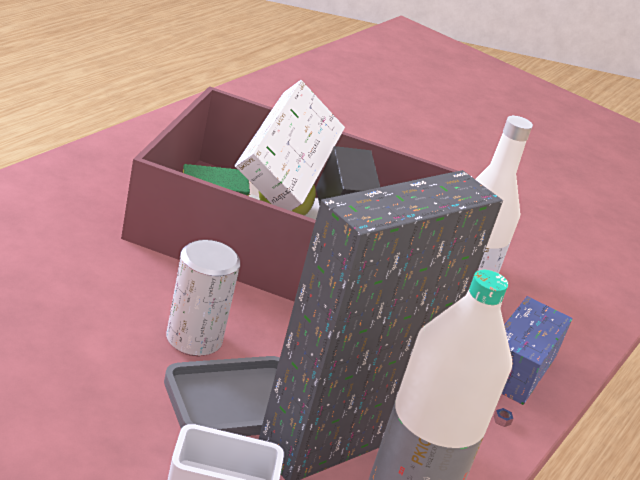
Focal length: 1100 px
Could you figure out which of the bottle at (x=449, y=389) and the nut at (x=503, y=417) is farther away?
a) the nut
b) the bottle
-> a)
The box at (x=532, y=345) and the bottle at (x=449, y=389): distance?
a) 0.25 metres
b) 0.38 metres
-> b)
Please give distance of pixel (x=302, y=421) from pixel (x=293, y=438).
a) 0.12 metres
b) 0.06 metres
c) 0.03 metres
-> c)
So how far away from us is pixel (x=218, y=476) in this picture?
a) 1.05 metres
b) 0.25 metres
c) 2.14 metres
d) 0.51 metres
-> a)
